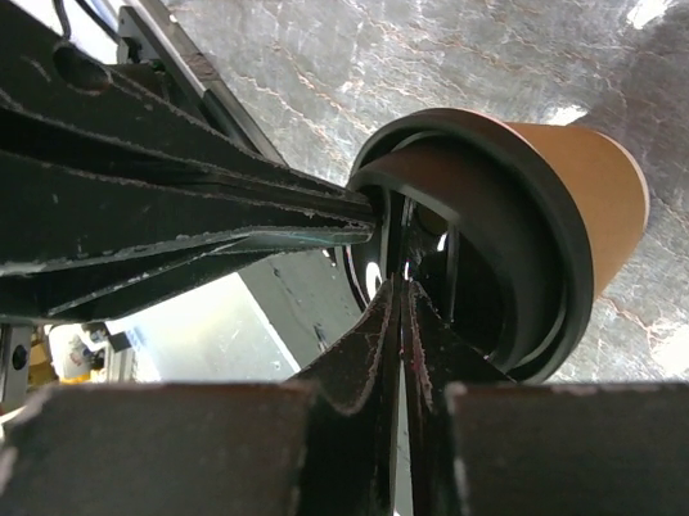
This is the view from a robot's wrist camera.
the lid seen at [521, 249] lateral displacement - 2.9 cm right
